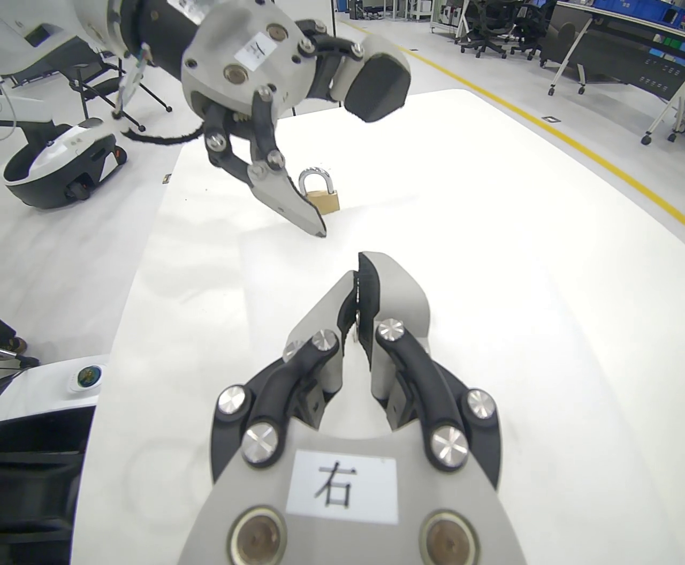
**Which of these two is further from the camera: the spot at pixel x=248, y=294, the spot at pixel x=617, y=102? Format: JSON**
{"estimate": "spot at pixel x=617, y=102"}

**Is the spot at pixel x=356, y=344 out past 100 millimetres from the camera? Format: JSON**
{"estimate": true}

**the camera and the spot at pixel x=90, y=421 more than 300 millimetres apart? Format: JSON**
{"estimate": true}

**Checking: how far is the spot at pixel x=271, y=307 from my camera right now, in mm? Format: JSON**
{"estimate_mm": 235}

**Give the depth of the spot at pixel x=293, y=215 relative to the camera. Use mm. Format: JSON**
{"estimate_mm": 145}

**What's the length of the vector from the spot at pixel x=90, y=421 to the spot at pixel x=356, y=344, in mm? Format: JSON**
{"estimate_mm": 715}

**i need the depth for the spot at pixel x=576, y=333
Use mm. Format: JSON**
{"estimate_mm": 190}

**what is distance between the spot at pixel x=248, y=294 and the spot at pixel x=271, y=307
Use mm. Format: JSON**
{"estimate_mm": 32}

